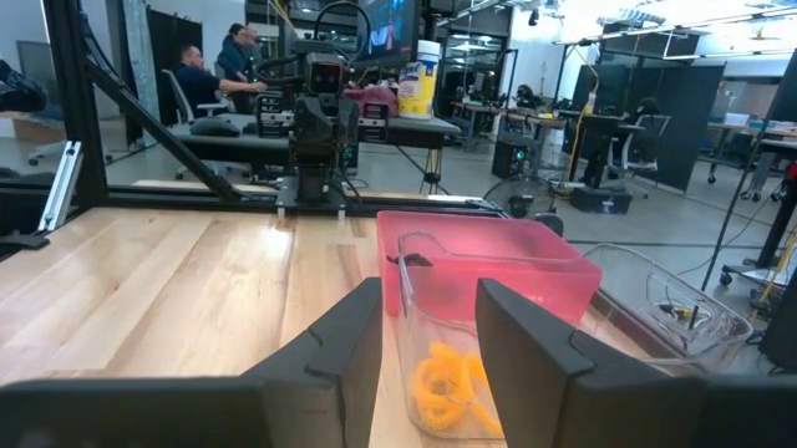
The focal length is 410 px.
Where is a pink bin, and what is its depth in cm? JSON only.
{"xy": [486, 242], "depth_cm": 61.8}
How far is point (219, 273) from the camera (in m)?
0.50
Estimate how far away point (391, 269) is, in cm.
43.2
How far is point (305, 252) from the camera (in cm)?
58.7
